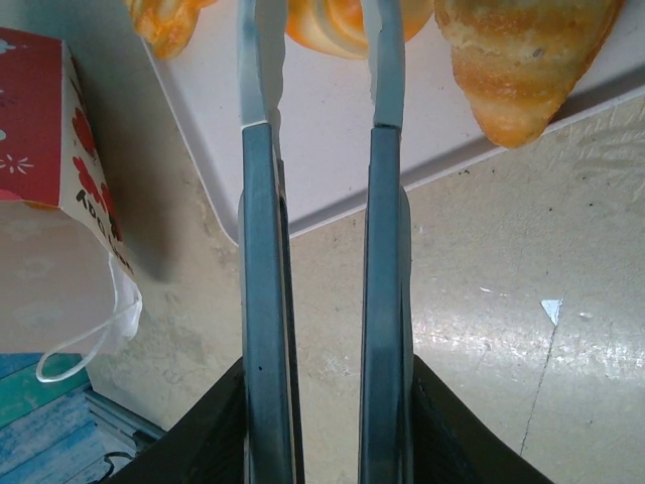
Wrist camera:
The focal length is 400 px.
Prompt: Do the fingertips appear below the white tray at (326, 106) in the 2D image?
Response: yep

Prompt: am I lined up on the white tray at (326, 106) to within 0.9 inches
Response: nope

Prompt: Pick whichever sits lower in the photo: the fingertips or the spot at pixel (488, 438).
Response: the spot at pixel (488, 438)

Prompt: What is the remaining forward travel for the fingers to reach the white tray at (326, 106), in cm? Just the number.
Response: 17.7

